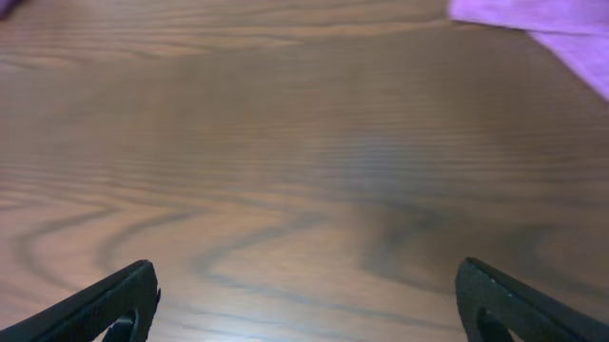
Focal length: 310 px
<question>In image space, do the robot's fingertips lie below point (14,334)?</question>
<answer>No.</answer>
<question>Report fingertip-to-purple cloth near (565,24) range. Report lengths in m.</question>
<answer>Approximately 0.303 m.</answer>
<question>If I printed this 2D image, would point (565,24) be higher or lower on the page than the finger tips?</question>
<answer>Higher.</answer>
